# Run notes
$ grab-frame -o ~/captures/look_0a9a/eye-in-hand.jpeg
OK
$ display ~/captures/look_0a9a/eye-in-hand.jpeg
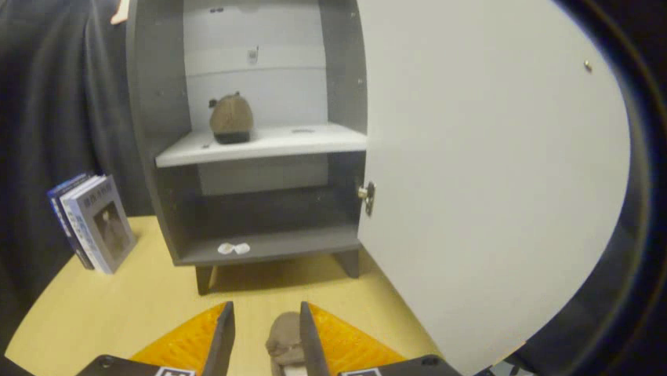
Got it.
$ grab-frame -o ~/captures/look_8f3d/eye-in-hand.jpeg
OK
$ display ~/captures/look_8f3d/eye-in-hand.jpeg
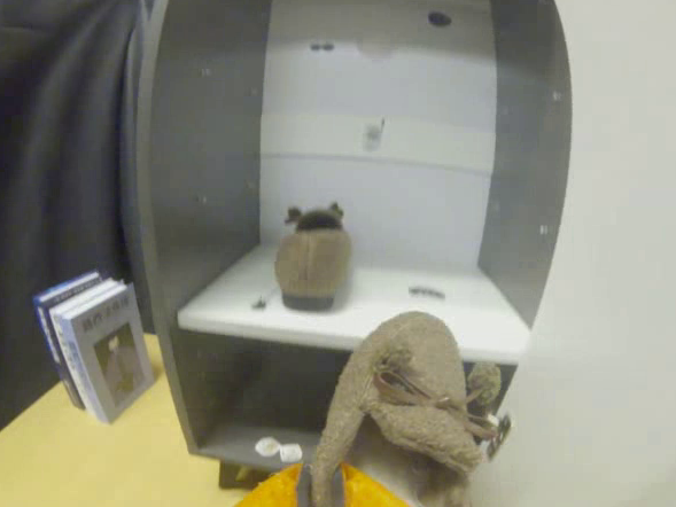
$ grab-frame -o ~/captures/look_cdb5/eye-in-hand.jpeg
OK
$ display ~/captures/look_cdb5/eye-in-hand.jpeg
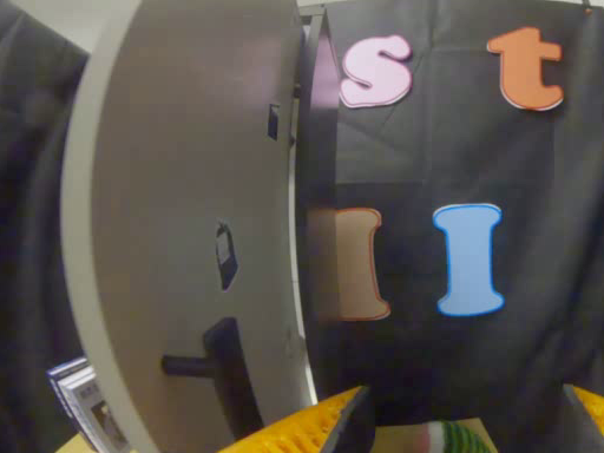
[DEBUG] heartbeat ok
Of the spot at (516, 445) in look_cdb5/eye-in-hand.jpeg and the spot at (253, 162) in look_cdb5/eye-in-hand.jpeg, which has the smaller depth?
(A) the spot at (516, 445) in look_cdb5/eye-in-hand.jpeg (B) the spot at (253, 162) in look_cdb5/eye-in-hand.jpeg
(B) the spot at (253, 162) in look_cdb5/eye-in-hand.jpeg
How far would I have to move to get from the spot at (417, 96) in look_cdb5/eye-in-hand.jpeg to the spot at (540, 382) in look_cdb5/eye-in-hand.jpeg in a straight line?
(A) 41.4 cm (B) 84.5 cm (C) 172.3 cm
(B) 84.5 cm
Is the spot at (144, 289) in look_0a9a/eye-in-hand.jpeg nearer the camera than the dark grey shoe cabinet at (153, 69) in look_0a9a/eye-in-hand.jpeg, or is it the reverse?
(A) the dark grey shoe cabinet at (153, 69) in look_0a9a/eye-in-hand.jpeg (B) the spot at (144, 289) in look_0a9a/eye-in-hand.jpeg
(A) the dark grey shoe cabinet at (153, 69) in look_0a9a/eye-in-hand.jpeg
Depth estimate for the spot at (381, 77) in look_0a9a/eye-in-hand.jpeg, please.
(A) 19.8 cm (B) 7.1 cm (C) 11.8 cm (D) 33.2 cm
(D) 33.2 cm
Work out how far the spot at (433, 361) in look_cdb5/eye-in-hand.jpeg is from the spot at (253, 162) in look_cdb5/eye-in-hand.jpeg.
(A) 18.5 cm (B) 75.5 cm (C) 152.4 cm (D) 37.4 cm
(B) 75.5 cm
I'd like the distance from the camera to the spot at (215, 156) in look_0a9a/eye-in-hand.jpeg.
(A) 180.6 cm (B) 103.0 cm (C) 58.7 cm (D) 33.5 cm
(D) 33.5 cm
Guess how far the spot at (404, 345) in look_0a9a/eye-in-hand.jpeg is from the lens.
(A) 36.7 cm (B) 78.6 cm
(A) 36.7 cm
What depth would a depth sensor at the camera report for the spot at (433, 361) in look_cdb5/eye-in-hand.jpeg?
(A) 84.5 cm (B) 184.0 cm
(A) 84.5 cm
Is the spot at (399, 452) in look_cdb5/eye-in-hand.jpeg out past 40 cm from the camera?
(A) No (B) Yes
(B) Yes
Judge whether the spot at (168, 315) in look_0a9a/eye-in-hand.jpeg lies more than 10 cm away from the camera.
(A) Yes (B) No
(A) Yes
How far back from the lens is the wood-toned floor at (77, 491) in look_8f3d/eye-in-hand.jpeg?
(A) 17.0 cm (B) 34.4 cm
(B) 34.4 cm
